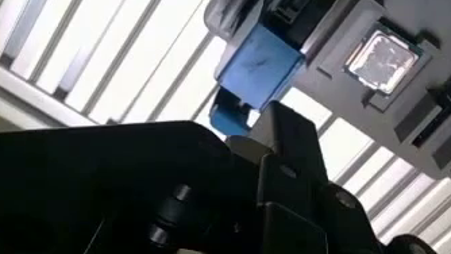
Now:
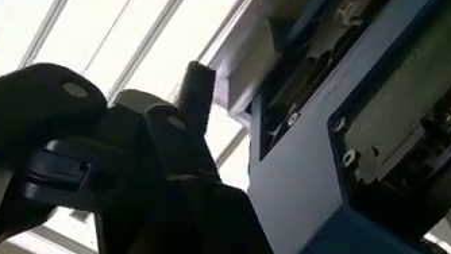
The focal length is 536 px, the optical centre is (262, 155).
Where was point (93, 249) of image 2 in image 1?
hidden
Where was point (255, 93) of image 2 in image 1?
[236, 15]
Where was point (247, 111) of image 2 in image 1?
[232, 30]
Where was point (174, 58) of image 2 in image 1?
[183, 0]
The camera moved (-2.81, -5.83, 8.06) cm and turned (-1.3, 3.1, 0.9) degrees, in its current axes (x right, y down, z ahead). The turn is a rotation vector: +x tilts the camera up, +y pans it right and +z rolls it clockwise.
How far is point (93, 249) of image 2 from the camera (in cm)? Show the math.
Same point in image 1: hidden, so can't triangulate
Depth ≈ 30.1 cm
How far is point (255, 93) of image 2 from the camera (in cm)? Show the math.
Same point in image 1: (236, 15)
Lens distortion: small
Without the rotation = (236, 15) rotated by (1.3, -3.1, -0.9) degrees = (204, 2)
Parallax in y = 2 − 93 = -91 px
Pixels from centre = 2 − 155 = -153 px
Depth = (focal length × move down − pixels from centre × move ahead) ÷ parallax = (536 × (-5.83) − (-153) × 8.06) ÷ (-91) = (-3124.88 − (-1233.18)) ÷ (-91) = -1891.7 ÷ (-91) = 20.8 cm
